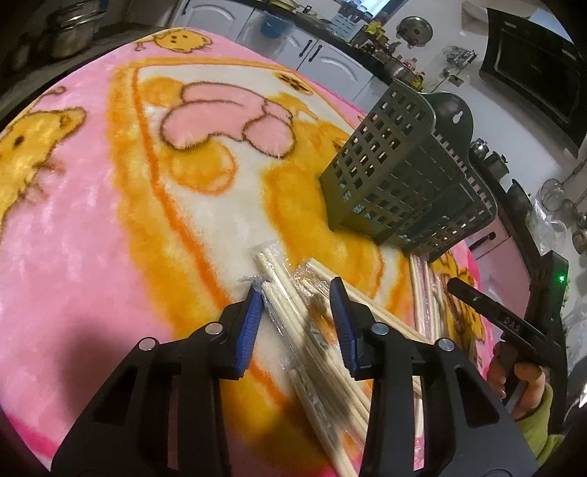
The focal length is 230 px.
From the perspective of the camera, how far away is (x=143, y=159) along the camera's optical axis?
120 millimetres

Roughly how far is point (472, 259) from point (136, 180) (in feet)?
1.90

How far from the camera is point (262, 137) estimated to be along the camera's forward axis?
7.92 inches

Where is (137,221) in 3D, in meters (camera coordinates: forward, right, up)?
(0.100, -0.083, 0.006)

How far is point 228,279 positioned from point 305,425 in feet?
0.30

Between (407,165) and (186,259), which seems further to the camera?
(407,165)

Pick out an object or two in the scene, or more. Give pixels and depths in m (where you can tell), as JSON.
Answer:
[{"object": "wrapped chopsticks", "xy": [293, 304], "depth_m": 0.124}, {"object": "pink blanket", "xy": [91, 219]}]

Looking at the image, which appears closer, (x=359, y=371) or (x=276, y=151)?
(x=359, y=371)

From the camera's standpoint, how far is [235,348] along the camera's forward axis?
6.9 cm

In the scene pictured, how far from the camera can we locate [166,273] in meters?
0.10

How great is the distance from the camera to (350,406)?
102 millimetres

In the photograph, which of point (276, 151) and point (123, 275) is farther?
point (276, 151)

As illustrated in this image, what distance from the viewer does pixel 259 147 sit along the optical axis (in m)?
0.19

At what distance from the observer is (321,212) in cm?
18.5

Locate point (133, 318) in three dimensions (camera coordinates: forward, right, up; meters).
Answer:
(0.076, -0.070, -0.037)

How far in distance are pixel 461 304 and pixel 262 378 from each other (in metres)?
0.33

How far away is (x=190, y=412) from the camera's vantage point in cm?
4.1

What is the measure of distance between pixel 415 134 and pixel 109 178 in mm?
190
